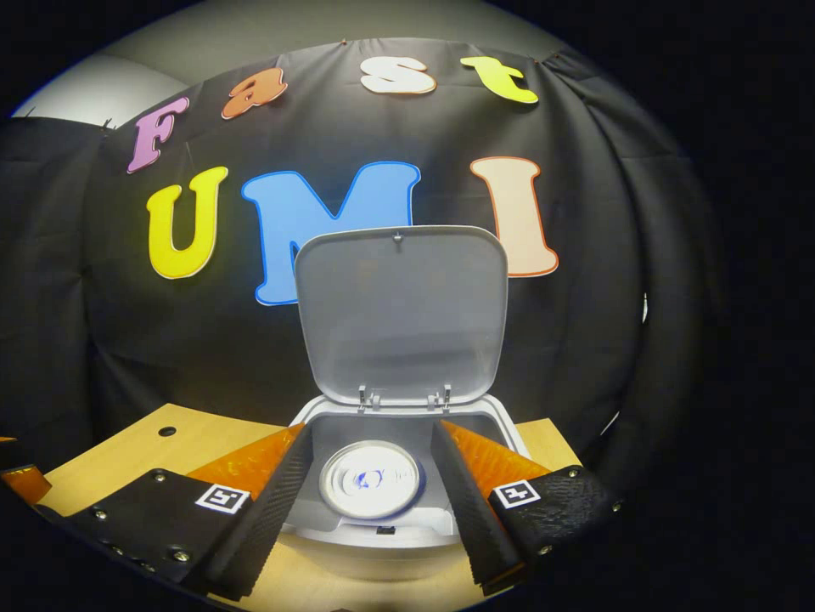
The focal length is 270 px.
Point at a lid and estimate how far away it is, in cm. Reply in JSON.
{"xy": [401, 286], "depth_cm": 23.8}
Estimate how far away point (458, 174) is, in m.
0.433
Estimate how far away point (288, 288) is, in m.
0.502
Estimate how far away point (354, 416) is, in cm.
27.6
